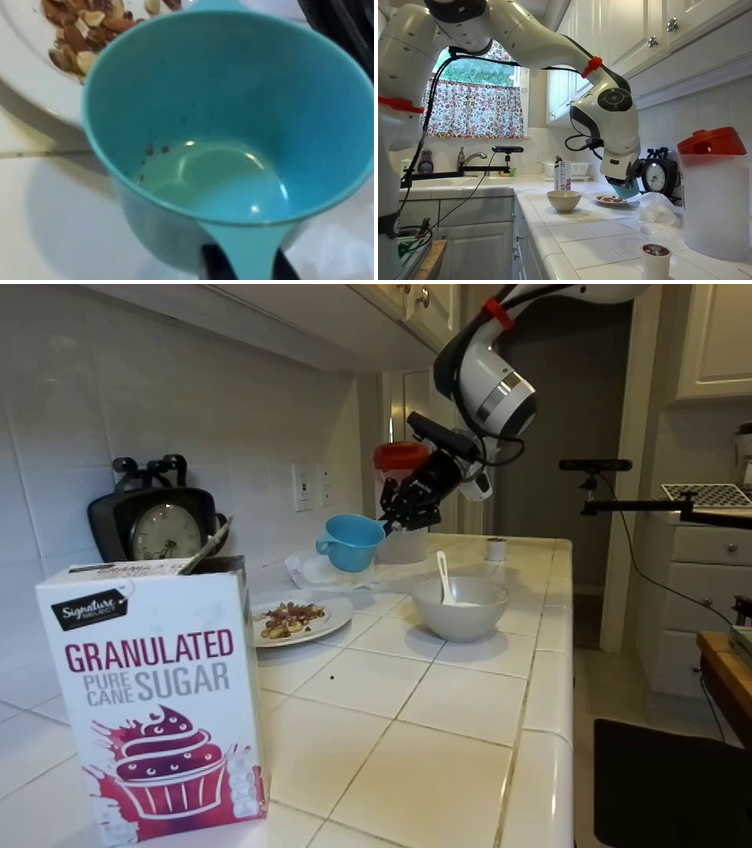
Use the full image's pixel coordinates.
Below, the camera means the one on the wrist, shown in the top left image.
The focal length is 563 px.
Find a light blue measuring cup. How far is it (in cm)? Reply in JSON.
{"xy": [241, 102], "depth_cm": 21.5}
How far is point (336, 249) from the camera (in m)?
0.289
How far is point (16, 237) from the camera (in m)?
0.261
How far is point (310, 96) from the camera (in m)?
0.199
